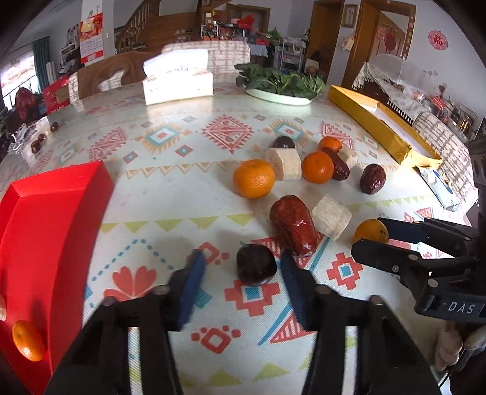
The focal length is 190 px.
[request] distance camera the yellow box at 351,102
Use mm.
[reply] 342
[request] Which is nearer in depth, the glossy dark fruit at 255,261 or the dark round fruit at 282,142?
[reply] glossy dark fruit
